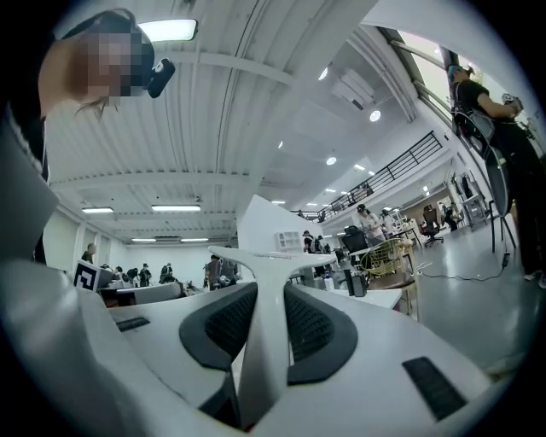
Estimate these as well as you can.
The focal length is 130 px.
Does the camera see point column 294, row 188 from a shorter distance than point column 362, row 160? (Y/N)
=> N
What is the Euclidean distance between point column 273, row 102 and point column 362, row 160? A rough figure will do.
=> I'd say 23 ft.
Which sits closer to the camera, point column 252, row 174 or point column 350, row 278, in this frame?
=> Point column 350, row 278 is the nearer one.
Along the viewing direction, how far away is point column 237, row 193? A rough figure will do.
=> Maybe 10 ft.
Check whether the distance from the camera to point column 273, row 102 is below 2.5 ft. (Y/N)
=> N
